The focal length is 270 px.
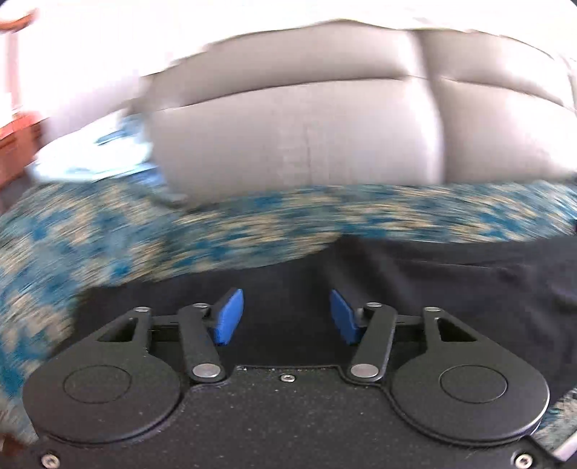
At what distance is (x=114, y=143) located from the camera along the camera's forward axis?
1.799 feet

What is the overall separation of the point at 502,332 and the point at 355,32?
0.610 metres

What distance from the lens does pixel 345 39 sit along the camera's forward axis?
482 mm

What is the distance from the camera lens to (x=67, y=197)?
0.380m

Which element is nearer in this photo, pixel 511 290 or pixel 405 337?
pixel 405 337

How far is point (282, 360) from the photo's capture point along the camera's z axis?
213 millimetres

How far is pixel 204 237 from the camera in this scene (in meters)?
0.444

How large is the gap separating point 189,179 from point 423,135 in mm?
520

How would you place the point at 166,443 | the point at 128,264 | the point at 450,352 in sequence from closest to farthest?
the point at 166,443 → the point at 450,352 → the point at 128,264

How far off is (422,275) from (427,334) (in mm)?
204

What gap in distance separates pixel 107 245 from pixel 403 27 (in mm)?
771

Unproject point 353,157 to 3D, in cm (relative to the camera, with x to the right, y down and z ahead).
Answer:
(12.8, -14.1, 52.7)

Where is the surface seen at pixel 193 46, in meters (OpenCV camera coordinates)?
(-0.219, -0.412, 0.492)

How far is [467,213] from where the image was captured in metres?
0.378

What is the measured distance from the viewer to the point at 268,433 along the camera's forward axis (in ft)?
0.135

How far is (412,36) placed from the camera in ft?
1.619

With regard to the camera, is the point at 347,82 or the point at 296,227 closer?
the point at 296,227

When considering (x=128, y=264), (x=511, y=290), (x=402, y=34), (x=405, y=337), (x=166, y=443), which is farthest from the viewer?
(x=402, y=34)

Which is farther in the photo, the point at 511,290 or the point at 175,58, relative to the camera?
the point at 175,58

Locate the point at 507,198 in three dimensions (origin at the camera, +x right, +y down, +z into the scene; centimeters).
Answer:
(42.2, -5.6, 39.8)

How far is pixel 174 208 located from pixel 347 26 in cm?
55.8

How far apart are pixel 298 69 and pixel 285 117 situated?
12.3cm

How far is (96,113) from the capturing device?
2.375 feet
